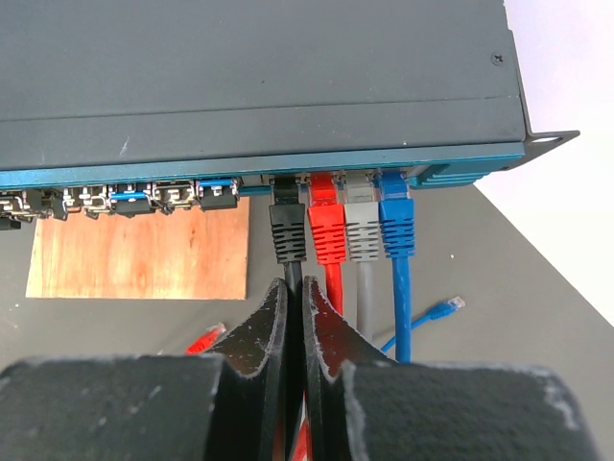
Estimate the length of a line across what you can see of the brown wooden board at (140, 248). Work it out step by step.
Actual size: about 22.3 cm
Edge pixels: (33, 248), (247, 248)
Size in the image = 247 - 33 = 214 px
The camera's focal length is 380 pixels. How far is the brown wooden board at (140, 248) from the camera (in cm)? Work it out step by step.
Distance from the camera = focal length * actual size / size in the image = 380 * 22.3 / 214 = 39.6 cm
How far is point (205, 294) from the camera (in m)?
0.40
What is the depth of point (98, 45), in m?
0.12
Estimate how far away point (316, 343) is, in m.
0.08
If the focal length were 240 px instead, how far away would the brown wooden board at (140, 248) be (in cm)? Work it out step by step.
Distance from the camera = focal length * actual size / size in the image = 240 * 22.3 / 214 = 25.0 cm
